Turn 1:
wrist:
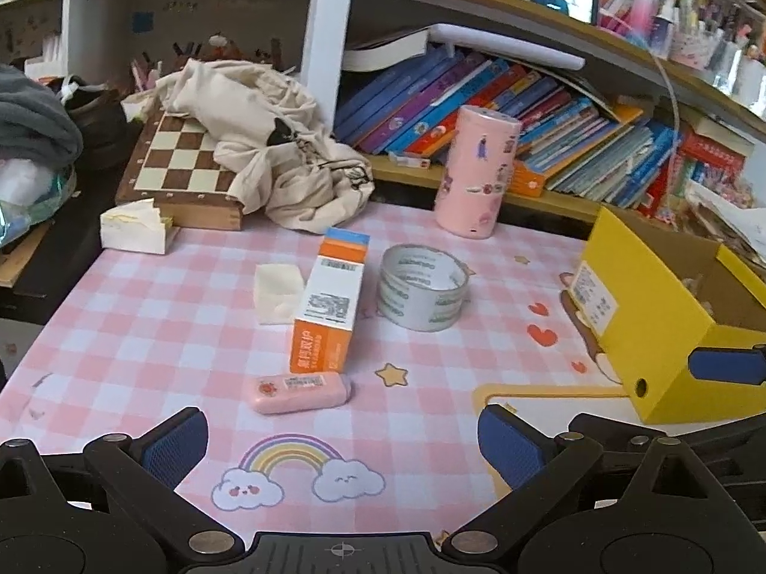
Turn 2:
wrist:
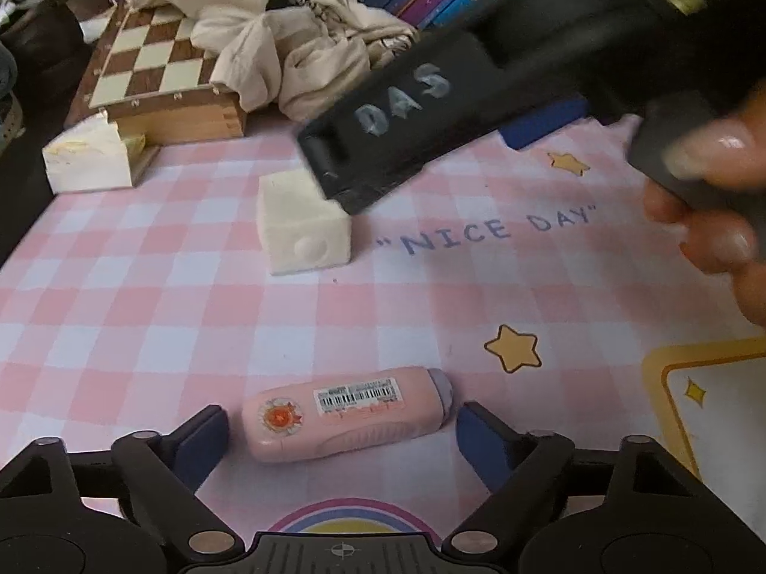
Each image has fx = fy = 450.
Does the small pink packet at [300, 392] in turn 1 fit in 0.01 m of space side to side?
Nope.

